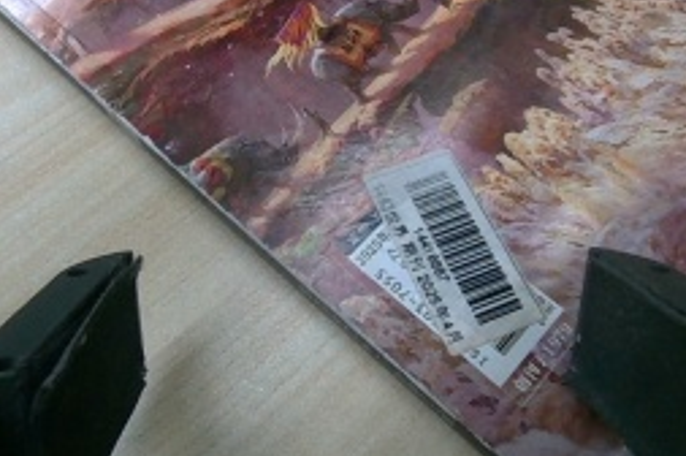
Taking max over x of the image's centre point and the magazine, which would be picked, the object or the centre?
the object
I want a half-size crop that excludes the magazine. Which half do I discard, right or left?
right
